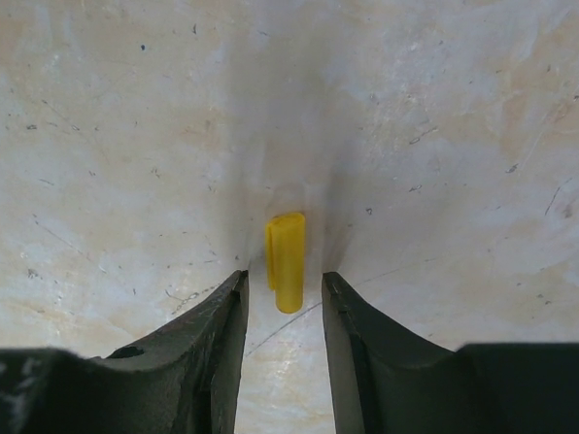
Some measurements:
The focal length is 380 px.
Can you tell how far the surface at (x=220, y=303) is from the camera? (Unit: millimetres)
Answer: 106 mm.
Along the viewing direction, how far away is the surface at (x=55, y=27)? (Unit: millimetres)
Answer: 112 mm.
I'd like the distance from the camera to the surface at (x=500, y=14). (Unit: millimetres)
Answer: 106 mm.
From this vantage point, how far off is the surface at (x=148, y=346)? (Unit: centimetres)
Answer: 7.8 cm.
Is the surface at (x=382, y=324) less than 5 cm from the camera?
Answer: No.
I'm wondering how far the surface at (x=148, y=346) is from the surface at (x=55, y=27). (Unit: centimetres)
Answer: 9.6 cm.
